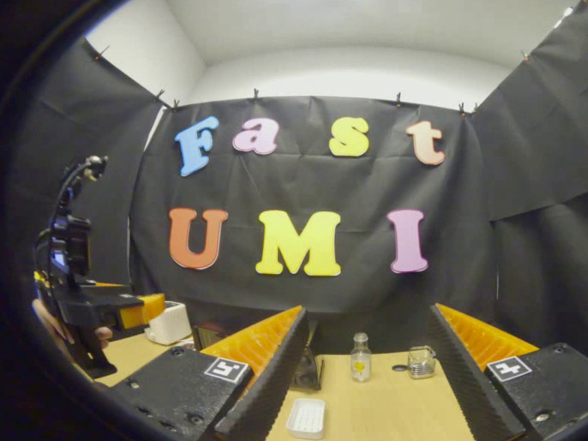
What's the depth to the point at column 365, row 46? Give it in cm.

About 186.7 cm.

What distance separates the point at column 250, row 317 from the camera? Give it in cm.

About 95.0 cm.

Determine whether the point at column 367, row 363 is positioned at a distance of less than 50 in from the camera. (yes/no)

Yes.

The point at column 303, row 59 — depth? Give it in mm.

About 1873 mm.

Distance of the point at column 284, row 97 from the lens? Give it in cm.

About 123.0 cm.

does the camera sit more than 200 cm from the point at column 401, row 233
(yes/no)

No.

